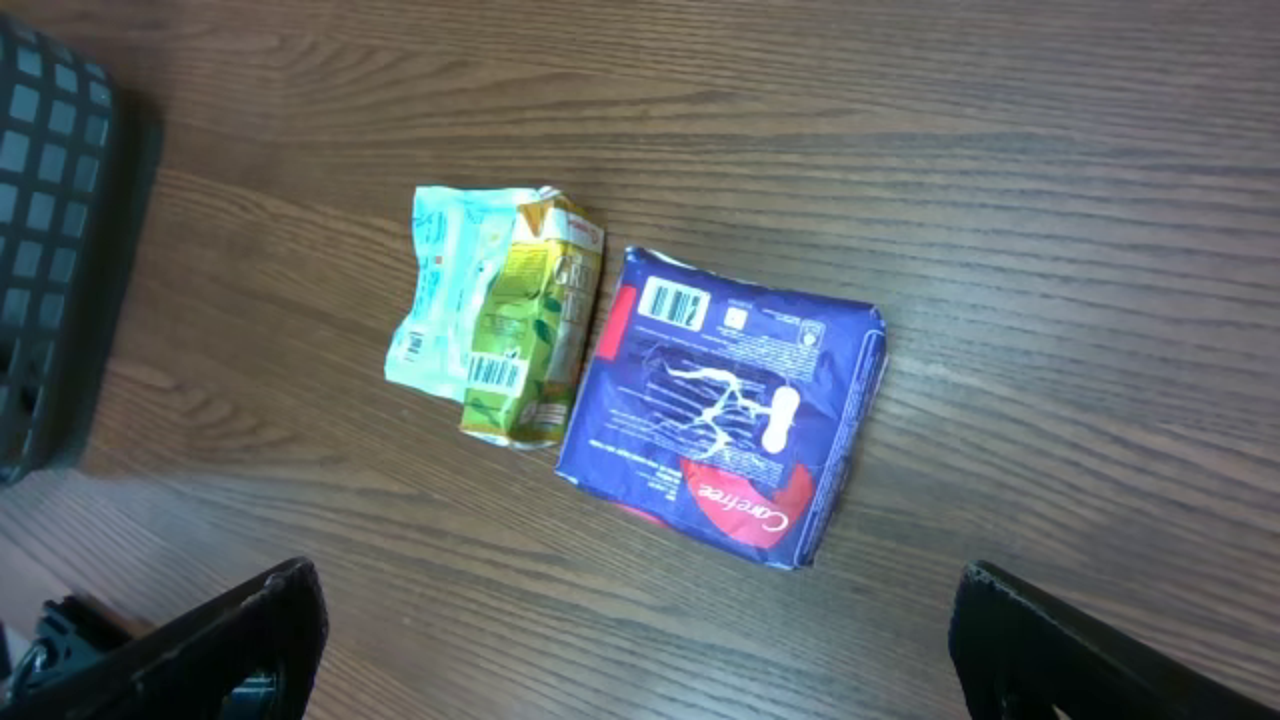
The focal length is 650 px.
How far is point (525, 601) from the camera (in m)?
0.387
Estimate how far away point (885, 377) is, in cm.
32.3
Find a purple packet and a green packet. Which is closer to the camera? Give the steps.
Purple packet: pixel (735, 369), depth ≈ 29.0 cm
Green packet: pixel (509, 243), depth ≈ 37.9 cm
Compare the depths: 29.0 < 37.9
Closer: purple packet
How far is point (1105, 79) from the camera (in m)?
0.299
